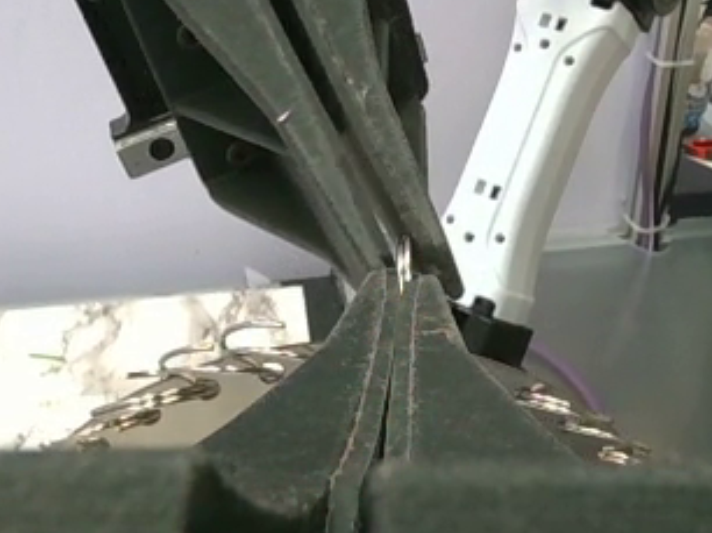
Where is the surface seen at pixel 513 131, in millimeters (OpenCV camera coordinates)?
(91, -78, 514)

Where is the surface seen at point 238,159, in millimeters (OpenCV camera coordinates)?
(-26, -25, 211)

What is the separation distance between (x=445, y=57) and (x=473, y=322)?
338 mm

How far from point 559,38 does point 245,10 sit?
371mm

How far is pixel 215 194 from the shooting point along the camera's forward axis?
21.2 cm

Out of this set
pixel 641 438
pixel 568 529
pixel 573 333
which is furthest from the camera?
pixel 573 333

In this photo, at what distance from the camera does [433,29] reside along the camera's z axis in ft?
2.475

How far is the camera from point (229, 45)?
166mm

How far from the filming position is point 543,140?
507mm

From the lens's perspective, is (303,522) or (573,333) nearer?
(303,522)

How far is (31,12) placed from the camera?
2.303 feet

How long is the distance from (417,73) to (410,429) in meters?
0.152

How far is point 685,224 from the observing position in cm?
87.6

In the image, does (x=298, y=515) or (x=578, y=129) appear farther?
(x=578, y=129)

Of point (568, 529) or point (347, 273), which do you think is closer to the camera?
point (568, 529)

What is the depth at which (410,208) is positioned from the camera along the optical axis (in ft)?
0.512

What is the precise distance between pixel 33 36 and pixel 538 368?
467 mm

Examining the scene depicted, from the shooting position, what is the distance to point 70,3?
2.301ft

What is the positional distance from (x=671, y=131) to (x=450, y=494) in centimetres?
83.6

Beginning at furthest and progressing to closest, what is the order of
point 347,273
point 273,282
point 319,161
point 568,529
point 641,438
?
point 273,282 > point 641,438 > point 347,273 > point 319,161 > point 568,529

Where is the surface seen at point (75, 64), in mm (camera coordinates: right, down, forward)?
(-219, -160, 727)

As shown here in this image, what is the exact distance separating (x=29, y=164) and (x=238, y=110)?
0.627 metres

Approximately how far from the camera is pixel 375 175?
0.158 metres
